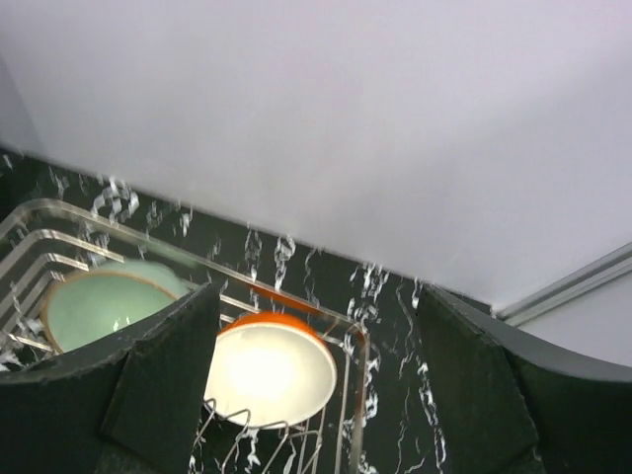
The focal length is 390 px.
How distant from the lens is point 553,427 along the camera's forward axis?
0.200 feet

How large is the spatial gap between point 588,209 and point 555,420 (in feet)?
1.677

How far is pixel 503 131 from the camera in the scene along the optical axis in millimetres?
389

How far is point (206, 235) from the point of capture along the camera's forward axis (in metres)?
0.485

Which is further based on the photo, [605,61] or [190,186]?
[190,186]

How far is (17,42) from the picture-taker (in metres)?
0.336

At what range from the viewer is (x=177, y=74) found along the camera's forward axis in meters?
0.354

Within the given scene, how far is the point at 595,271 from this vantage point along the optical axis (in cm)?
55.1

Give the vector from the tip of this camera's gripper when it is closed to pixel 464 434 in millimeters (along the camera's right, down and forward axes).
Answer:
(39, 30, -50)

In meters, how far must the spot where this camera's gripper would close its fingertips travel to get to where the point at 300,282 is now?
0.362

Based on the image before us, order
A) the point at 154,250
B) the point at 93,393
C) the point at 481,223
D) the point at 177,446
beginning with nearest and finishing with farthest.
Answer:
the point at 93,393, the point at 177,446, the point at 154,250, the point at 481,223

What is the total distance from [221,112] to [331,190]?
15.4 centimetres

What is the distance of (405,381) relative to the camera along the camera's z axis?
19.47 inches

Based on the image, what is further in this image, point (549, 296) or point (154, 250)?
point (549, 296)

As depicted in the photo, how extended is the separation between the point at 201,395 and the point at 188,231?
1.236ft

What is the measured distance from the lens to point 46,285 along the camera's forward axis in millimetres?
372

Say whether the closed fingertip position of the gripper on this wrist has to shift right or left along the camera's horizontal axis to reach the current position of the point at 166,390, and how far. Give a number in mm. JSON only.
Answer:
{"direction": "left", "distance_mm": 37}

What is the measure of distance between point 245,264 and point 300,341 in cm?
18.8

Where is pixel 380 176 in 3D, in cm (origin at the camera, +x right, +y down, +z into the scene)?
(7.0, -7.4, 44.5)

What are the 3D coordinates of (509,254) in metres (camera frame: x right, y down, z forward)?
(0.272, 0.019, 0.553)

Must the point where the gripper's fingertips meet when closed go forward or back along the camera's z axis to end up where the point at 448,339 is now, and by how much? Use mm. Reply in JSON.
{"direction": "back", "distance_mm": 38}

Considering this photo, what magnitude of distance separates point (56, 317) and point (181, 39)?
248 mm

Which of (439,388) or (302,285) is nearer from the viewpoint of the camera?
(439,388)

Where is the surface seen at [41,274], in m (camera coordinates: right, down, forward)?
(-0.273, 0.032, 0.376)

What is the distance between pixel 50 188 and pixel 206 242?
0.180 meters

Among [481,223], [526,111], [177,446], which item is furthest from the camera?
[481,223]

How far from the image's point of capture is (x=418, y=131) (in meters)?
0.394
